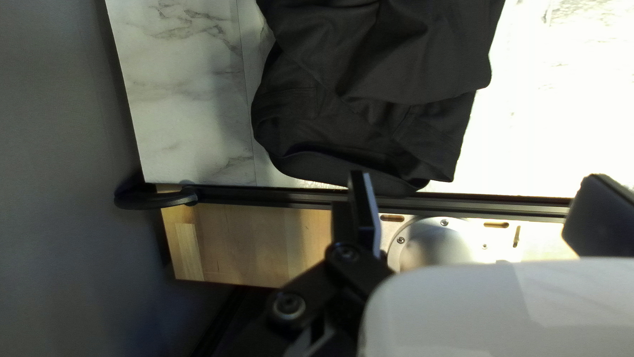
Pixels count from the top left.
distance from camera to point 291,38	34cm
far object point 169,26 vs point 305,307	point 169,26
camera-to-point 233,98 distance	41cm
